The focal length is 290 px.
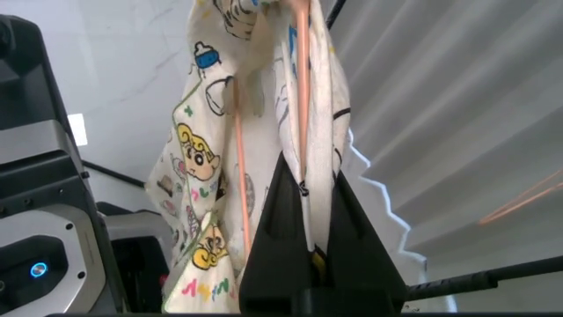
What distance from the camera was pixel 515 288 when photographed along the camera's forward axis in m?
1.010

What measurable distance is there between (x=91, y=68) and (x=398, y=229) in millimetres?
1673

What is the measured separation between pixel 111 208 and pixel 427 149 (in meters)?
1.240

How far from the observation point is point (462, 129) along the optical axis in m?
1.084

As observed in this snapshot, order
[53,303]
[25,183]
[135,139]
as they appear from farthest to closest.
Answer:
[135,139] → [25,183] → [53,303]

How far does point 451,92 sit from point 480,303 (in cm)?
86.3

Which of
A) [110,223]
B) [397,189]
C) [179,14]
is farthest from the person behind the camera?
[179,14]

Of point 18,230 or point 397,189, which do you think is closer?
point 18,230

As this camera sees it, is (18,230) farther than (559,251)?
No

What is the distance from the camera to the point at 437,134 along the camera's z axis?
46.32 inches

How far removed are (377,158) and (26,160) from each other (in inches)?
55.52

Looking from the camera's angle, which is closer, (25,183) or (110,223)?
(25,183)

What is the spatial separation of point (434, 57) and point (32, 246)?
1.298 metres

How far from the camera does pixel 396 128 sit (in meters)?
1.370

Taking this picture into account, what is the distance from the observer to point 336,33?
1.536m

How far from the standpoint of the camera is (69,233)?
341 millimetres

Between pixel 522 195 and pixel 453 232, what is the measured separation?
0.300m

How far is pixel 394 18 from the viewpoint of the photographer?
1.212 m

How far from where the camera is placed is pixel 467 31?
0.991 metres

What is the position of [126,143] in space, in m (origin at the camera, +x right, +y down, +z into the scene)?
(-0.643, -0.058, 1.191)

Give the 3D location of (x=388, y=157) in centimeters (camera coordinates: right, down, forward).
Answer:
(54.5, 0.1, 141.0)

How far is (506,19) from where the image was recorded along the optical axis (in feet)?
2.914

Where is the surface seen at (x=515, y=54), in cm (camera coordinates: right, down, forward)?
(74.8, -32.4, 88.7)
